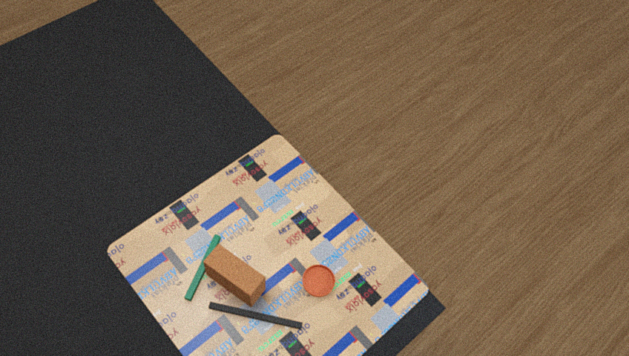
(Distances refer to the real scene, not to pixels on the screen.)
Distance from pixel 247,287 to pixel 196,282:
11 centimeters
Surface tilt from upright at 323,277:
90°
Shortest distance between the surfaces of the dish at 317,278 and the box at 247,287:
6 centimeters
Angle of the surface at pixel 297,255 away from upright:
90°
